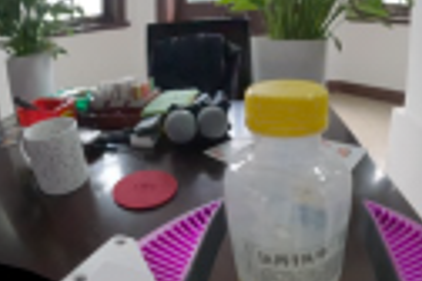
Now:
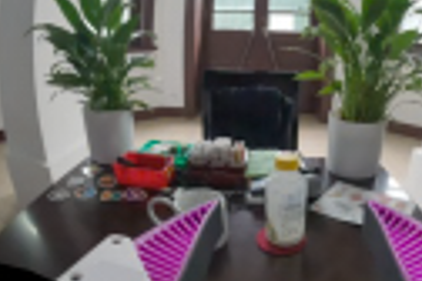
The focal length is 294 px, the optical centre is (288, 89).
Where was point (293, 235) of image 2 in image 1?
hidden
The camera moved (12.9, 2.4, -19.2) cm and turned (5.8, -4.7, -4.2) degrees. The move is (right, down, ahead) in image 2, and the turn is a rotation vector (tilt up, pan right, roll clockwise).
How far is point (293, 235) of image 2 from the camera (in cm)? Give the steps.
In image 1: hidden, so can't triangulate
Estimated depth ≈ 43.8 cm
